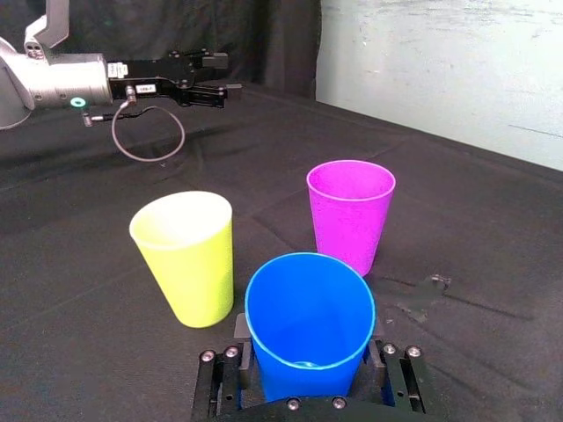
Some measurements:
Input: Guess how far the dark backdrop seen at (220, 35) is from the lens. Tell me briefly.
Output: Around 83.0 cm.
Input: Does the surface at (313, 97) appear closer to the camera than the surface at (194, 153) in this picture? (Y/N)
Output: N
Input: Distance to the surface at (542, 121) exceeds distance to the surface at (244, 265) by how much? Answer in a sentence.
Output: The surface at (542, 121) is 32.7 cm farther back.
Input: Which is nearer in depth, the surface at (544, 111) or the surface at (349, 254)? Answer in a sentence.
Output: The surface at (349, 254) is closer.
Input: Estimate how far from the lens the surface at (189, 330) is. Tell me briefly.
Output: Maybe 24.7 cm.
Input: Quick check: how far is the surface at (544, 111) from the dark backdrop seen at (220, 35)? Tell me briefly.
Output: Around 70.4 cm.
